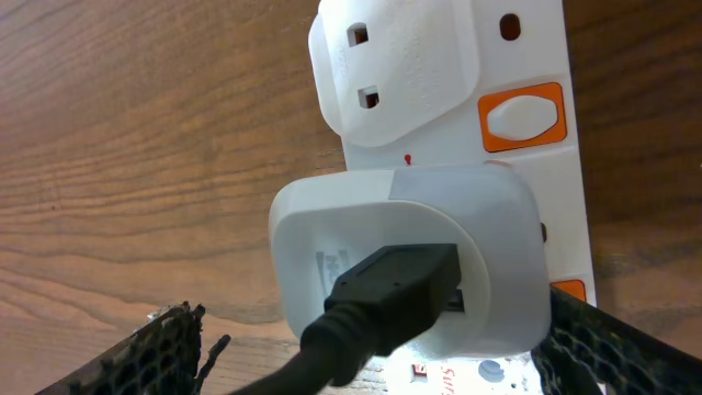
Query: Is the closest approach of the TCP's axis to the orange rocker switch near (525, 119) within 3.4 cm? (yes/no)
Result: no
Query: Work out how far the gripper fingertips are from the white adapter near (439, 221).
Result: approx. 4.2 cm
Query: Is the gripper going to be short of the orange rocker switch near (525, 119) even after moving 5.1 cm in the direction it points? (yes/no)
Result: no
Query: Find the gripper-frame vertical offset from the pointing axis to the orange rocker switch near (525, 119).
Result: up: 5.1 cm
